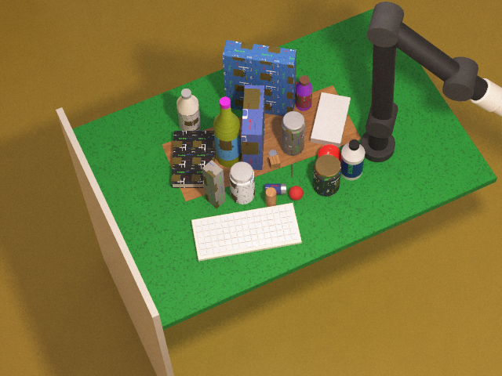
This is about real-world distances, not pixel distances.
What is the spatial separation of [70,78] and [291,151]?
1.605 meters

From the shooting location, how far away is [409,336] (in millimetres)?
4001

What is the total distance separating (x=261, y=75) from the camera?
3.200 meters

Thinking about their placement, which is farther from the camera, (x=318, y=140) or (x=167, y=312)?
(x=318, y=140)

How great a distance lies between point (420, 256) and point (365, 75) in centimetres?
98.2

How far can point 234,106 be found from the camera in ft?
11.064

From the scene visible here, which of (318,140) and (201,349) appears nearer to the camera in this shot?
(318,140)

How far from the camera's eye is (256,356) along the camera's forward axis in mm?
3974

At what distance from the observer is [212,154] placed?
3.281 metres

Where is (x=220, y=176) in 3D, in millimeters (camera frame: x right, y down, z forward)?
(-87, -32, 3087)

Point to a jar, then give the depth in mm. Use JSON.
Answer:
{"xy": [292, 133], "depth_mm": 3185}

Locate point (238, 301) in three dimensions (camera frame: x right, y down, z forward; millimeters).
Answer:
(-48, 421, 4080)

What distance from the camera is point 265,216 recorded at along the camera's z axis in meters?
3.188

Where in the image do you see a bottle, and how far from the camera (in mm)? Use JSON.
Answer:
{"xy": [188, 111], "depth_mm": 3233}

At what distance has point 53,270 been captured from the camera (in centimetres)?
415.5

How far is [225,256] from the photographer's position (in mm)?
3144

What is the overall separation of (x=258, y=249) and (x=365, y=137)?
483 mm

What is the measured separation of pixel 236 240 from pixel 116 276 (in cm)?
81.9
